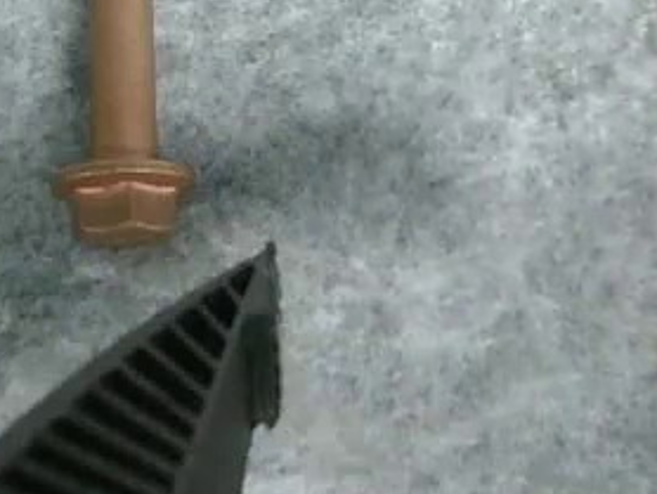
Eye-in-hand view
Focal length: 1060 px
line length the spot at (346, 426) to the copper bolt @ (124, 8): 7.2 centimetres
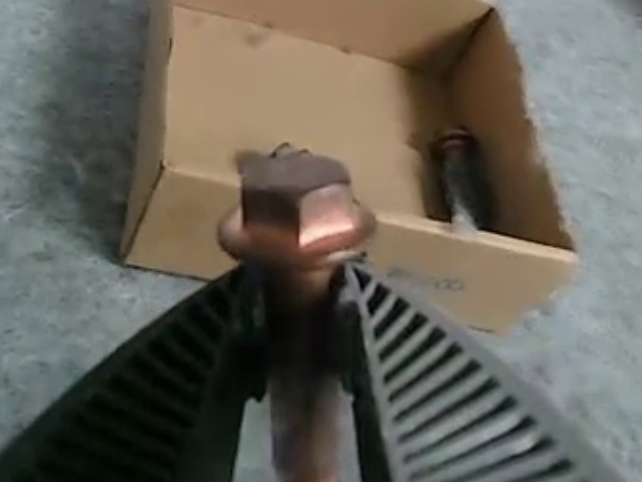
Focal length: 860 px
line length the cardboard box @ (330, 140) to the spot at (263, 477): 15.4 centimetres
